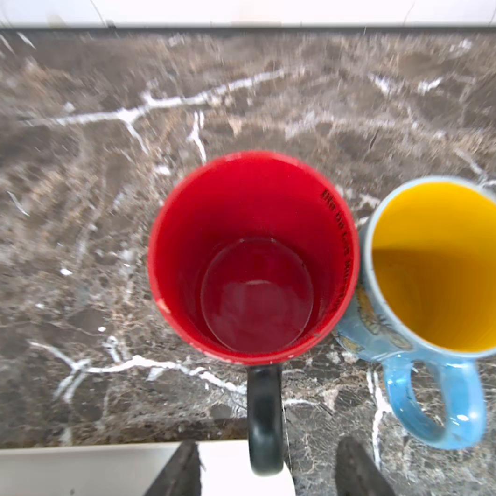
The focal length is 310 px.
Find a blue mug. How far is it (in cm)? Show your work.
Location: (479, 306)
Edge pixels: (391, 406), (482, 189)
Span in the image = √((482 − 391)² + (406 − 189)²) = 235 px
Real span ≈ 14.1 cm
Depth = focal length × real span / span in the image = 310 × 14.1 / 235 = 18.6 cm
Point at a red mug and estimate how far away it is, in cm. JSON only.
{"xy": [255, 240], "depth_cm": 26.0}
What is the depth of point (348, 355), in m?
0.25
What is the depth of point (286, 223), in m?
0.23
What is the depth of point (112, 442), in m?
0.23
